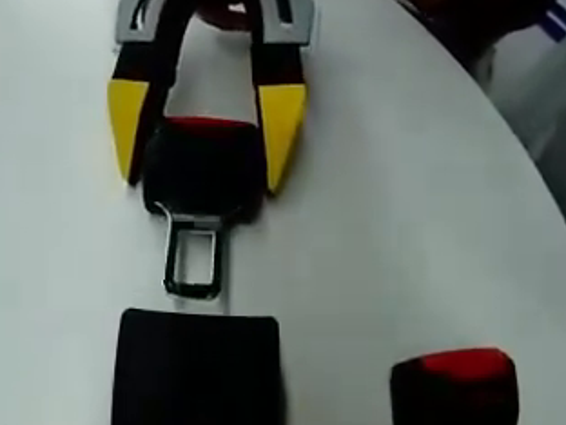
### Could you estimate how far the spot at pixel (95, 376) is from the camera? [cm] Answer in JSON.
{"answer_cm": 11.9}

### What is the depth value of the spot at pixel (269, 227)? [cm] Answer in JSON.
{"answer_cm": 17.4}

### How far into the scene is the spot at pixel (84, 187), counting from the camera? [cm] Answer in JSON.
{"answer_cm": 16.6}

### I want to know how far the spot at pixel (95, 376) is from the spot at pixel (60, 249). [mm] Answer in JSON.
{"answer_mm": 60}

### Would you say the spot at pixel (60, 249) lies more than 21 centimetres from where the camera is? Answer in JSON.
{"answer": false}

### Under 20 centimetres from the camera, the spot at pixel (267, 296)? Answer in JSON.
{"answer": true}

